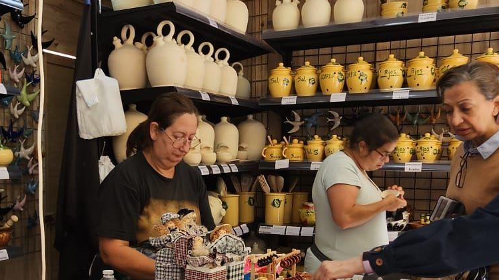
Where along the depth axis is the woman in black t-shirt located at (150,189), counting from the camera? 96.9 in
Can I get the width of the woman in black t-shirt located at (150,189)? 15.6 in
